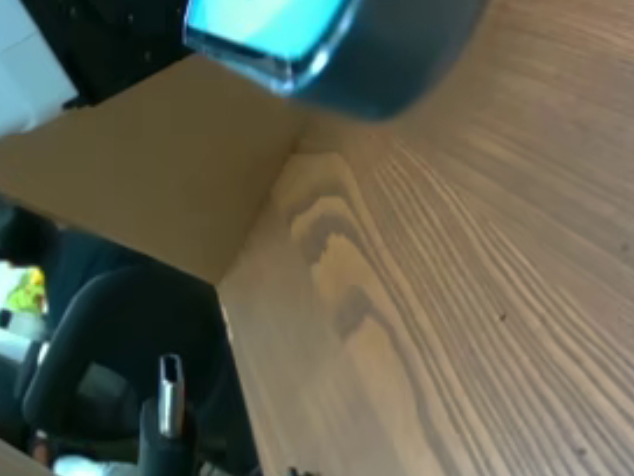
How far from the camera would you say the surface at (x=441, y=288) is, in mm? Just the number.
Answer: 546
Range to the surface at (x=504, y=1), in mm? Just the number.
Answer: 620
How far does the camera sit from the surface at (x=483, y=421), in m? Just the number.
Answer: 0.462
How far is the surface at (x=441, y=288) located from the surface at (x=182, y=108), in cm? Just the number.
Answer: 43.2
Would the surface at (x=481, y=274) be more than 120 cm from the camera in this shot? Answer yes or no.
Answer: No
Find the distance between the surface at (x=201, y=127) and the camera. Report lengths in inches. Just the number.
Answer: 34.4
